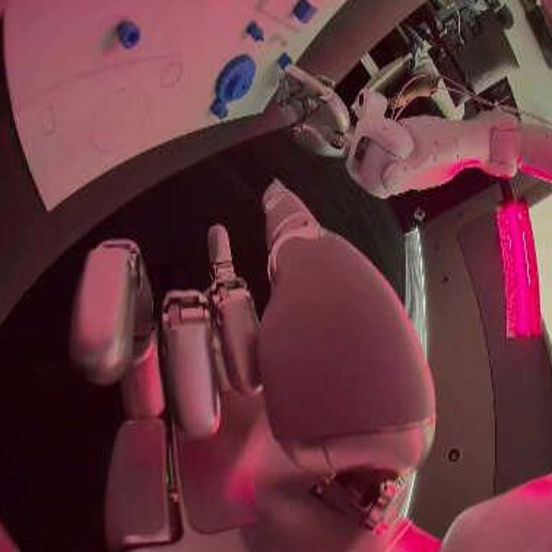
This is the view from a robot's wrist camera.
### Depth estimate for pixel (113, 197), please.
203mm.

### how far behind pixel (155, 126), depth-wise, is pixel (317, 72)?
195mm.

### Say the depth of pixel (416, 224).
2250mm.

